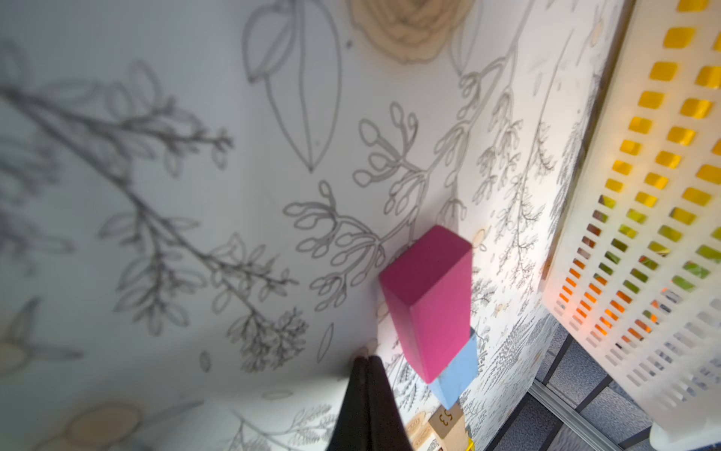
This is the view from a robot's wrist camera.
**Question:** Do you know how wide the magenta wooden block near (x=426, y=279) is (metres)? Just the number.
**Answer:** 0.029

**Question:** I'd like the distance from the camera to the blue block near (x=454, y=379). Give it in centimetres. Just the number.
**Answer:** 12.8

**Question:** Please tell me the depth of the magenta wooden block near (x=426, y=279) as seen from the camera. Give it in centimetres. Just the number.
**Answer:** 7.4

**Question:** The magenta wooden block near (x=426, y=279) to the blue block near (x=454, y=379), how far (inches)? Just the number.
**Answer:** 3.3

